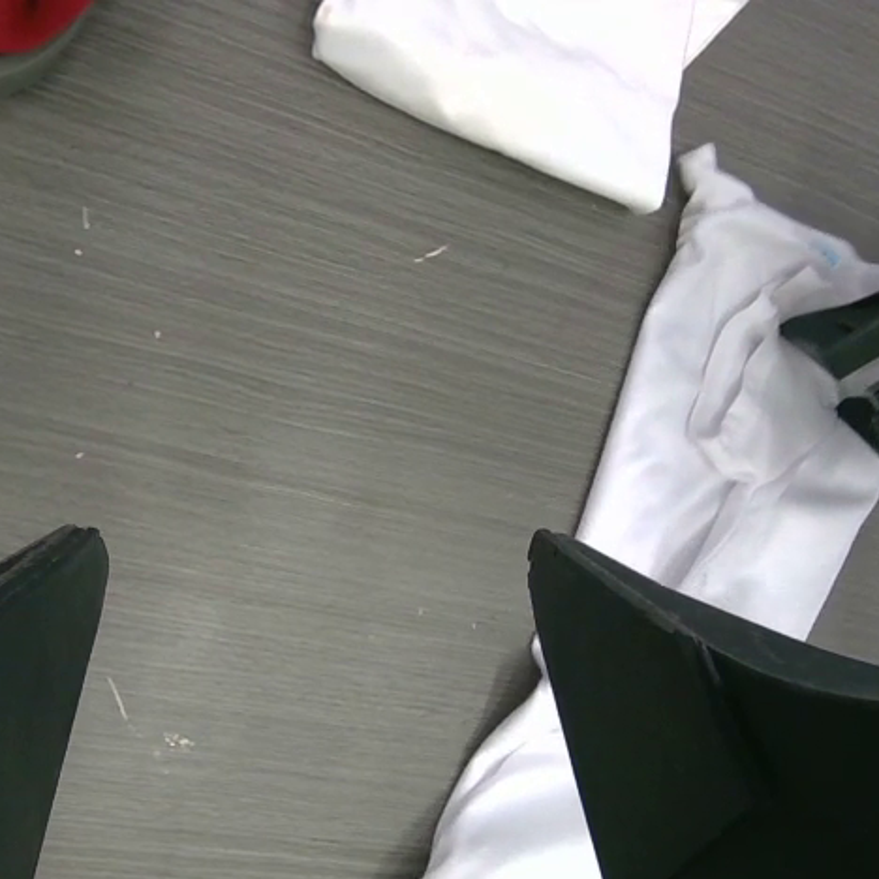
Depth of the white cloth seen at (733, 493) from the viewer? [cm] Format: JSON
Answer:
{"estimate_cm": 47.1}
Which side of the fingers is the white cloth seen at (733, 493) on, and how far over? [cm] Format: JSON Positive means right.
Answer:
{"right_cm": 26.3}
